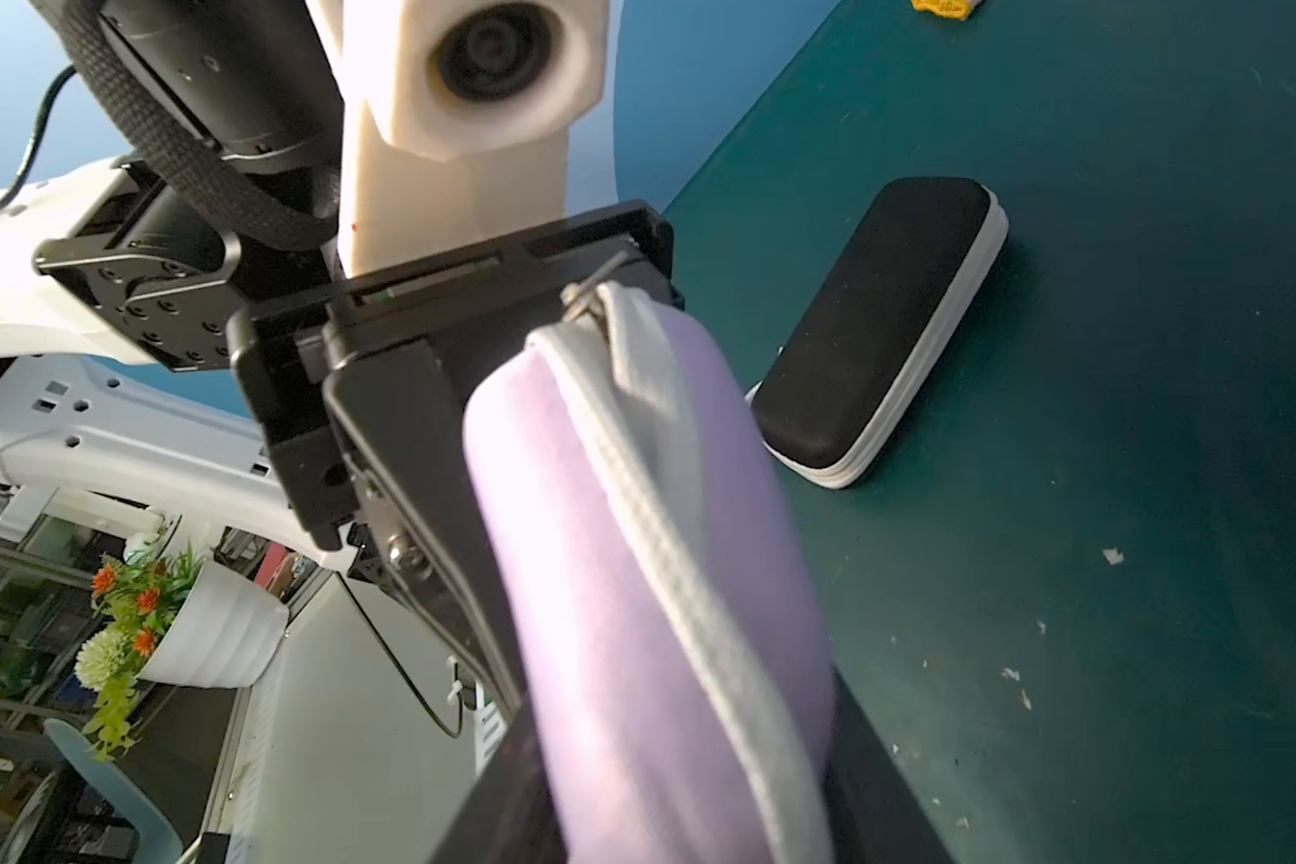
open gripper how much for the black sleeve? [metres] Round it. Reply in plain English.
The estimated width of the black sleeve is 0.08 m.
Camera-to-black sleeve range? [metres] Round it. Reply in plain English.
The distance from the camera to the black sleeve comes out to 0.35 m.
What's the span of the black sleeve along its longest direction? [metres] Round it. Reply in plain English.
At its longest, the black sleeve measures roughly 0.18 m.
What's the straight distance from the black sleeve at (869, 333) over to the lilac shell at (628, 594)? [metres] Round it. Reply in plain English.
Taking depth into account, the black sleeve and the lilac shell are 0.31 m apart.
